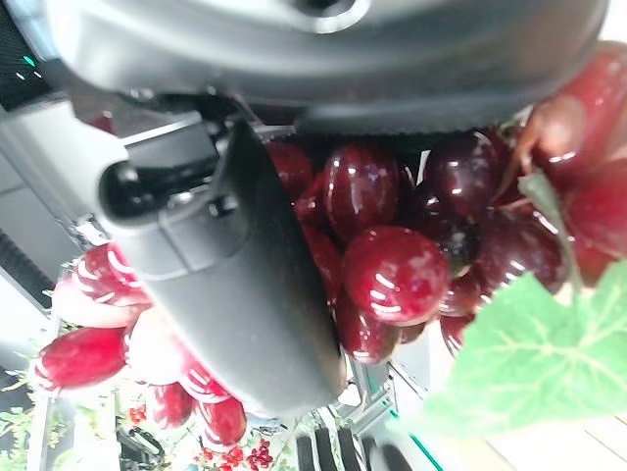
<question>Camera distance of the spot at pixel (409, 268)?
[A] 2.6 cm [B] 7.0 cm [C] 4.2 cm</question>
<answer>B</answer>
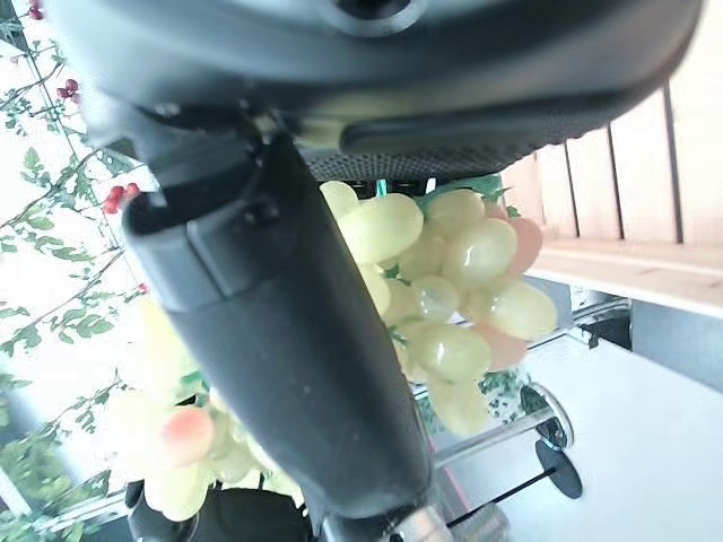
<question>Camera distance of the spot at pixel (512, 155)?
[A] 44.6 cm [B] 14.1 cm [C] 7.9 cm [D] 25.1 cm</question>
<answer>C</answer>
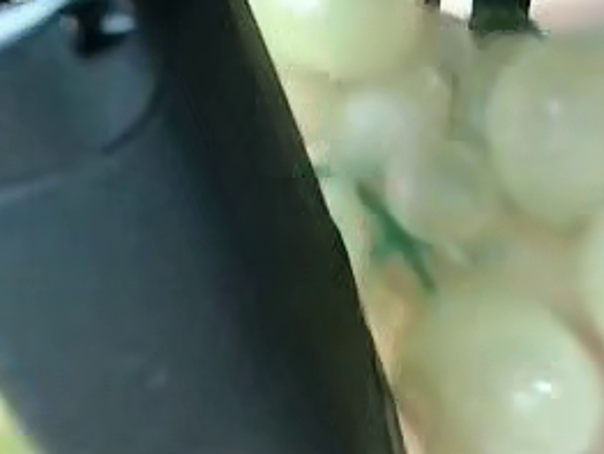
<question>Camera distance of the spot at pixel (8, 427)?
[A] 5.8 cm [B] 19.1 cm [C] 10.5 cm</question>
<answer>C</answer>
